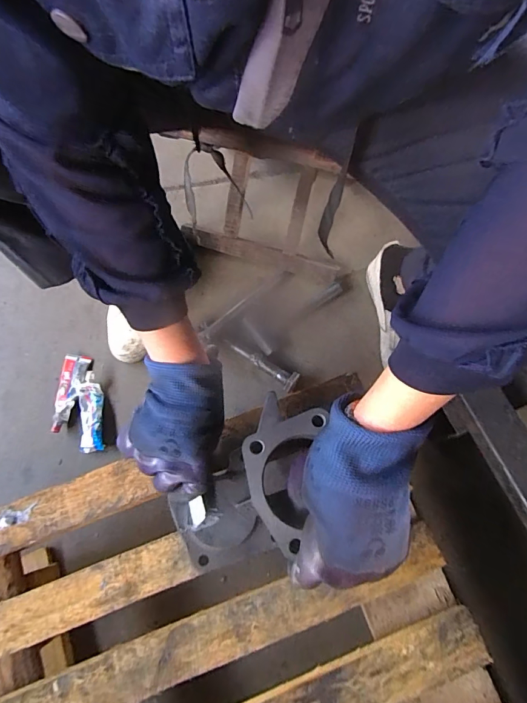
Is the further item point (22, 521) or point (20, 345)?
point (20, 345)

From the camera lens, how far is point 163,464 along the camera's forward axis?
368 millimetres

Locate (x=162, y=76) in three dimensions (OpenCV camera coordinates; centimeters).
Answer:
(-4.6, -12.5, 17.8)

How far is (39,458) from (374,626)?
50.7 centimetres

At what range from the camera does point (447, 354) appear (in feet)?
0.744

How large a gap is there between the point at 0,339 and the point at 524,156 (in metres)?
0.735

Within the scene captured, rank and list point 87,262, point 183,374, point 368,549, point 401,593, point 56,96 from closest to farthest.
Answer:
1. point 56,96
2. point 368,549
3. point 87,262
4. point 183,374
5. point 401,593

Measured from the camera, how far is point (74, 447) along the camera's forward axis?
59.6cm

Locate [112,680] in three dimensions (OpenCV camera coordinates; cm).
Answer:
(-14.7, 32.2, 38.3)

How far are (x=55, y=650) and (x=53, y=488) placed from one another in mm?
238

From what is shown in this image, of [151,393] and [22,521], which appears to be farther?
[22,521]

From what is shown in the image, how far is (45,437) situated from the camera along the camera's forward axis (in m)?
0.603

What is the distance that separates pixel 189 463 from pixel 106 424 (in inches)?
11.39

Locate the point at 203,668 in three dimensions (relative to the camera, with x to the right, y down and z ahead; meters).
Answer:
(-0.059, 0.314, 0.388)

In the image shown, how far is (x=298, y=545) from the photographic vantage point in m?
0.299

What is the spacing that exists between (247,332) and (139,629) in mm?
434

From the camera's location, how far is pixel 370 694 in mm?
377

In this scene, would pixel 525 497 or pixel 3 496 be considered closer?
pixel 525 497

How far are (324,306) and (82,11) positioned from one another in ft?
1.758

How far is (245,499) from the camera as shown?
16.19 inches

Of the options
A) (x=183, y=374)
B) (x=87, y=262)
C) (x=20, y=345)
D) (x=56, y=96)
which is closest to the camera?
(x=56, y=96)

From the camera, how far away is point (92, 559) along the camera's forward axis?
543 mm

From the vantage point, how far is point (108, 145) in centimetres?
26.6
